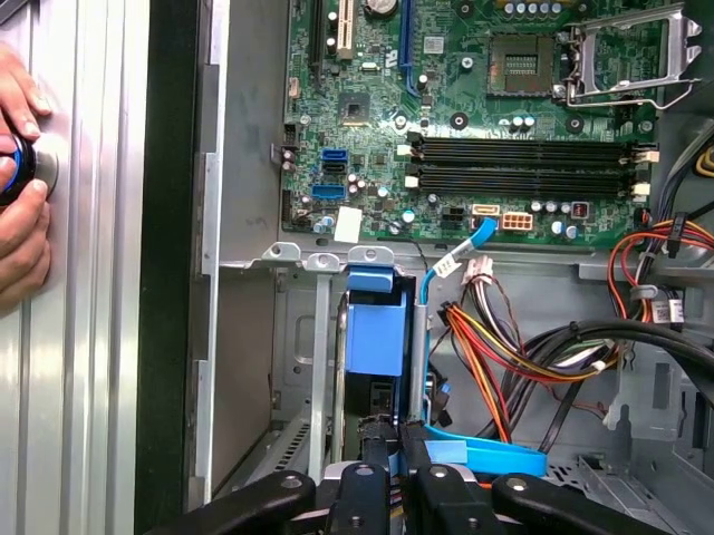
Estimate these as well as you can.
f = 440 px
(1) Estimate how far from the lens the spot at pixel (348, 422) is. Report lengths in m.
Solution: It's 0.175 m away.
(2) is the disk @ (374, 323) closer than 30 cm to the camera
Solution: yes
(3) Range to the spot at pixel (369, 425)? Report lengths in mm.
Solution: 169 mm or so.
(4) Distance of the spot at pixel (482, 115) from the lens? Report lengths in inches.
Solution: Close to 11.7 in.
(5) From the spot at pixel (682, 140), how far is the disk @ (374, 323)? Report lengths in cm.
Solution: Looks like 26.7 cm.
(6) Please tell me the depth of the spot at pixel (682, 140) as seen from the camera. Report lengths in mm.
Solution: 292 mm or so.
